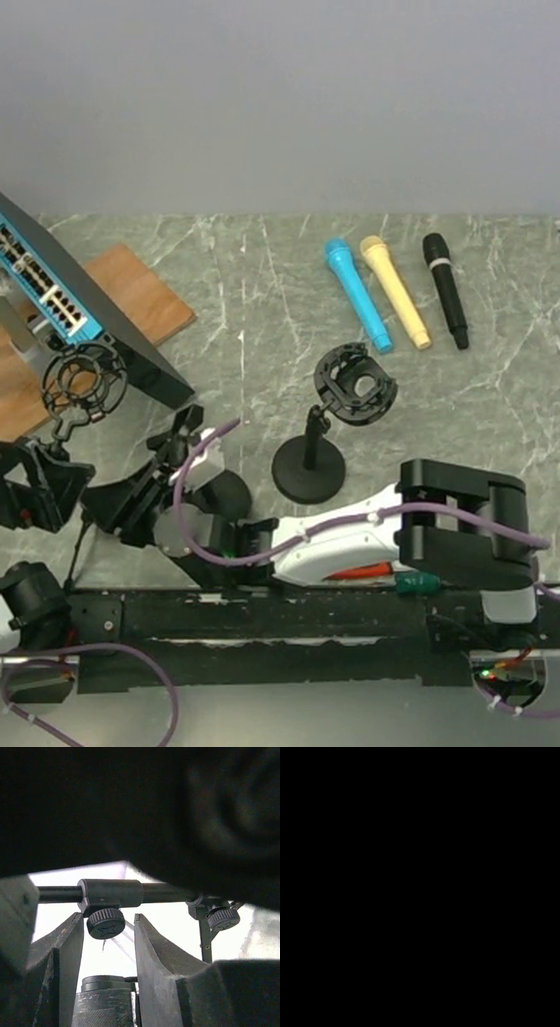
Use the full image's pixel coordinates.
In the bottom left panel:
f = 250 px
Query: What side-to-side motion aligns the claw with the thin bar near x=54, y=893, in centimeters?
Result: 2.8 cm to the left
Query: How far is the small round knob near x=106, y=923 from the end of the gripper fingers, in centimeters?
Result: ~1.4 cm
Query: Depth to the thin bar near x=54, y=893, please. (Unit: centimeters)
Result: ~13.3 cm
